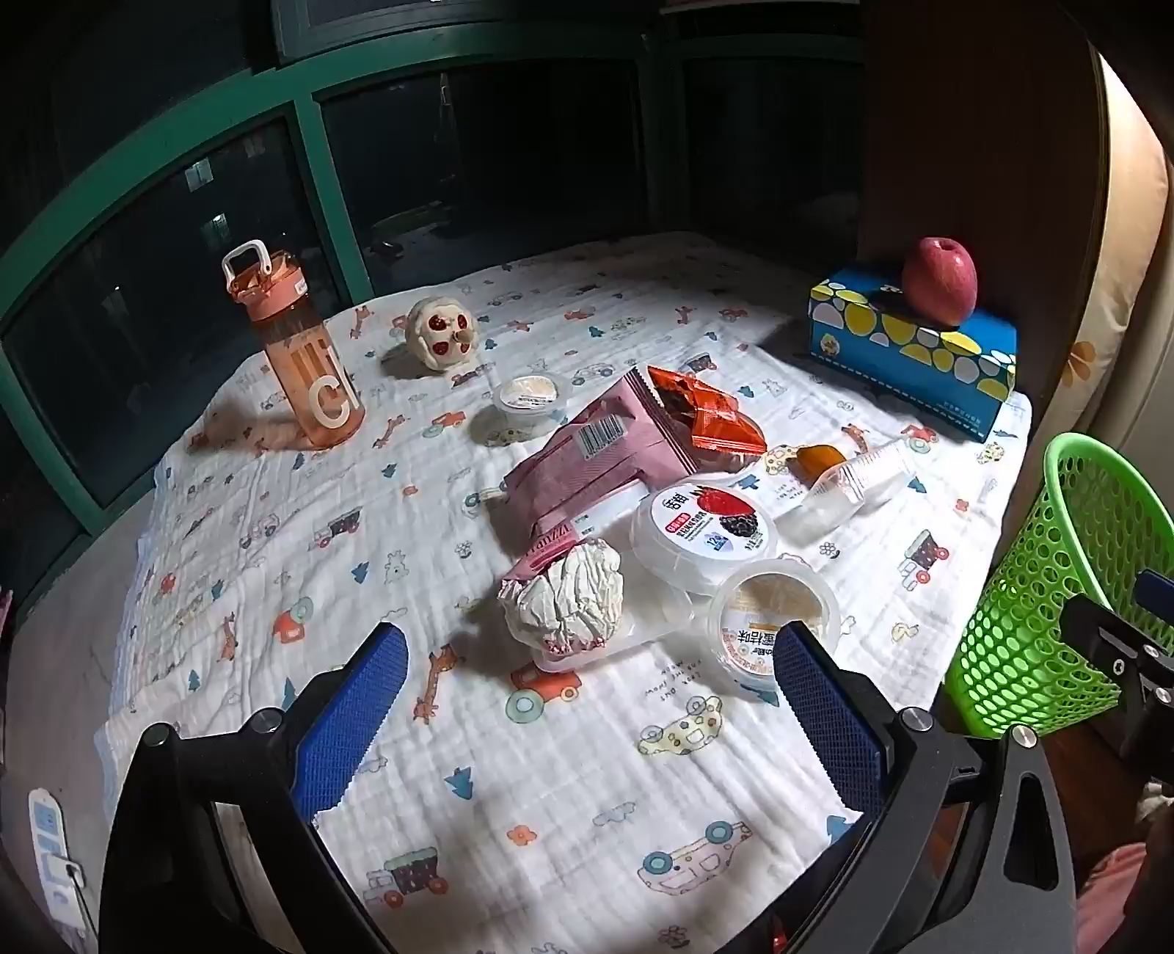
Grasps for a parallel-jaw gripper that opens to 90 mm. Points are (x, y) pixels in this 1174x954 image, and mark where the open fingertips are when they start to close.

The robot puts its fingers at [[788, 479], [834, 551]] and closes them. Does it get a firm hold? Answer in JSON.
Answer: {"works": false, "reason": "slips"}

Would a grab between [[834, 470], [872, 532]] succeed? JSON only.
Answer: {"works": true}

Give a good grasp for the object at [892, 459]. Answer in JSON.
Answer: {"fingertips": [[809, 478], [840, 534]]}

